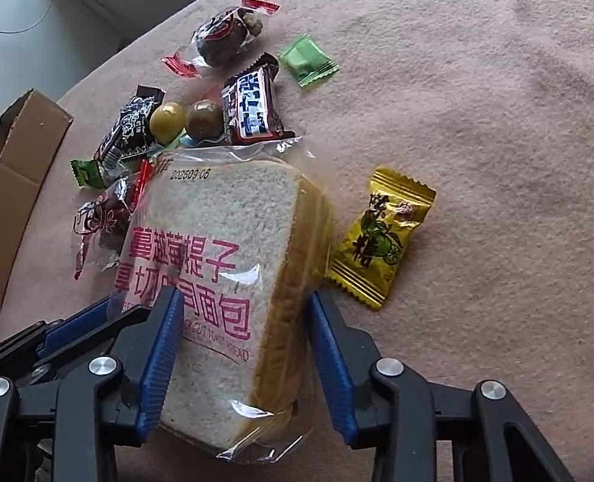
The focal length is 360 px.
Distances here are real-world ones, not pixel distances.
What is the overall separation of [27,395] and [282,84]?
0.196m

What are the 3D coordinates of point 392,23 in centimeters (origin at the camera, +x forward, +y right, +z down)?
(17.4, 5.9, -12.0)

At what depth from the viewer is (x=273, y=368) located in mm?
104

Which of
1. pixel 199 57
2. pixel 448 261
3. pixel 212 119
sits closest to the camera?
pixel 448 261

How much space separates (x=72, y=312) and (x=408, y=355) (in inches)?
8.43

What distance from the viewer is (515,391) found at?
0.096 metres

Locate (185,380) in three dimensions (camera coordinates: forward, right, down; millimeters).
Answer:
(110, -35, 47)

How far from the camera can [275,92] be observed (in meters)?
0.198

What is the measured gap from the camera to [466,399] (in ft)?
0.249

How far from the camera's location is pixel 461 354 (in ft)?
0.359

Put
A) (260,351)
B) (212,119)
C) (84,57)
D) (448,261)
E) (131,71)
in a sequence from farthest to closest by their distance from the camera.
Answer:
(84,57)
(131,71)
(212,119)
(448,261)
(260,351)

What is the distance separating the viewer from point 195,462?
136mm

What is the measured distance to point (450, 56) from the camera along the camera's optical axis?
5.90 inches

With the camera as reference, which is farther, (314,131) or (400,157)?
(314,131)

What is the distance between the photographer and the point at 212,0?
28.8 centimetres

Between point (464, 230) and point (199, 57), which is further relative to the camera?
point (199, 57)

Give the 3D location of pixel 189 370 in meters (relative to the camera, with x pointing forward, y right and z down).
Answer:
(0.110, -0.034, 0.043)

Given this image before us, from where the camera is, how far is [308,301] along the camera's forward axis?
113 millimetres

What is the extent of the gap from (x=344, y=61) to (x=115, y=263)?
0.601 ft

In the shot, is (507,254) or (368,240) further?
(368,240)

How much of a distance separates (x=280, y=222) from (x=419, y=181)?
0.064 m

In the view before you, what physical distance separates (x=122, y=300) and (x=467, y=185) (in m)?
0.144

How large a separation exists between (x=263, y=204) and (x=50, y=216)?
0.280 metres
